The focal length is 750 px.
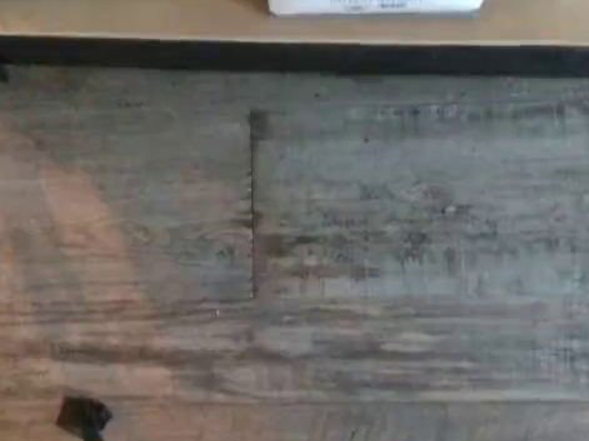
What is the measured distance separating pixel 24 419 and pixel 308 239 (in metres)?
0.228

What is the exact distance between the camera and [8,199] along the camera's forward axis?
525 millimetres

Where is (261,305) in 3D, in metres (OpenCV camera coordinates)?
(-0.022, 0.058, 0.518)

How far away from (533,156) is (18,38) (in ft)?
1.137

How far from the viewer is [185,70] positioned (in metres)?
0.531

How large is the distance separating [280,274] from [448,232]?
0.119 metres

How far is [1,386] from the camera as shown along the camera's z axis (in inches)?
20.34

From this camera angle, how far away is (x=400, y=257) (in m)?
0.519

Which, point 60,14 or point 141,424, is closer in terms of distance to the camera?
point 60,14

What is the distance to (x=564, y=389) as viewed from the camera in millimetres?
513

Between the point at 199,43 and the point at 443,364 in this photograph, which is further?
the point at 443,364

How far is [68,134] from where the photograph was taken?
1.734 feet

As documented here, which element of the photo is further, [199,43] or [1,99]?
[1,99]

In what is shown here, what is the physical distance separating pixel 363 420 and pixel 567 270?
0.172 meters

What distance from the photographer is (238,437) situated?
512 mm

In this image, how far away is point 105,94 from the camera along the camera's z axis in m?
0.530

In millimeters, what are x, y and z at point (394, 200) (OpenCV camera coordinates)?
(69, -14, 522)

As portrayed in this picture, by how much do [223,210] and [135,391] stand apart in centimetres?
13.7

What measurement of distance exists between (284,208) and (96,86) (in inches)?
6.21

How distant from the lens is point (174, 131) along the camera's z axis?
1.731 ft

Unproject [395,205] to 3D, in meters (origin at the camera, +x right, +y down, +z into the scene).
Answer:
(0.070, -0.010, 0.522)
